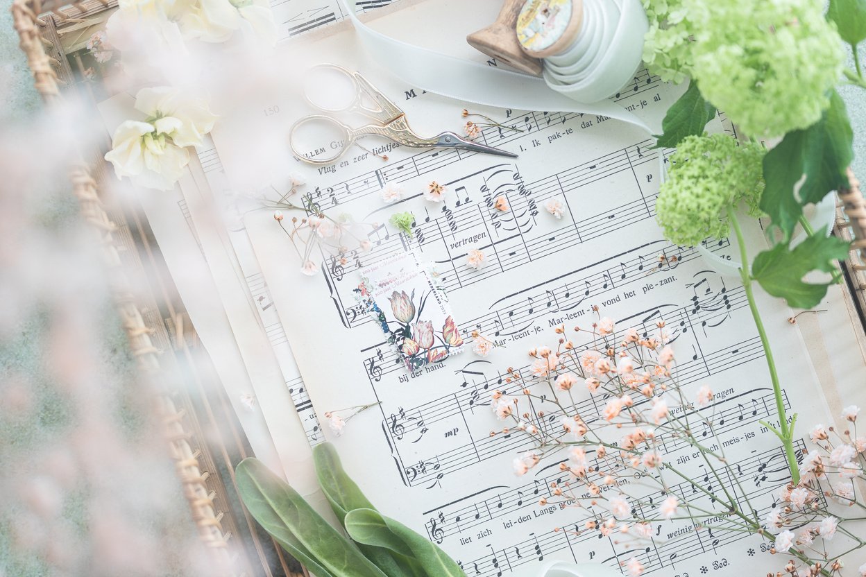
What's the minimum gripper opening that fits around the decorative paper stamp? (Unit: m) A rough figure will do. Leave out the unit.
0.03

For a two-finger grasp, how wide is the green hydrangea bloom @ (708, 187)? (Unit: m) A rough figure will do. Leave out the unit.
0.05

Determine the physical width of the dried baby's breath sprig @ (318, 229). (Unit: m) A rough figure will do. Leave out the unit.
0.03

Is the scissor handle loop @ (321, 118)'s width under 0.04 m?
Yes

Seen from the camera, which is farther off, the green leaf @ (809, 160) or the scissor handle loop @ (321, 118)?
scissor handle loop

